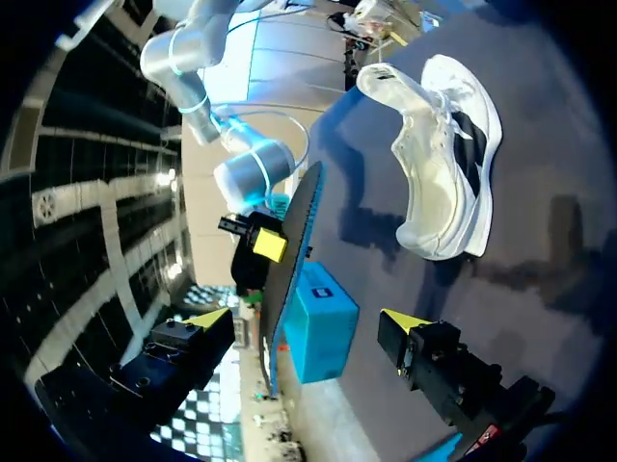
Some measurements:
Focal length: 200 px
Along the viewing direction, how far away is the spot at (215, 181)? approximately 2.1 metres
Estimate the camera's range to the spot at (383, 376). approximately 0.4 metres
When you look at this picture and think about how far things are from the camera, which would you say is nearer, the spot at (254, 107) or the shoe at pixel (443, 164)? the shoe at pixel (443, 164)
Is the spot at (144, 245) out past 9.9 metres from the camera? no
Work out how far the spot at (235, 76) is from the camera's viewpoint. approximately 1.3 metres
Along the viewing direction, how far away is the spot at (258, 95)? approximately 1.7 metres
the depth at the spot at (272, 246)? approximately 0.2 metres
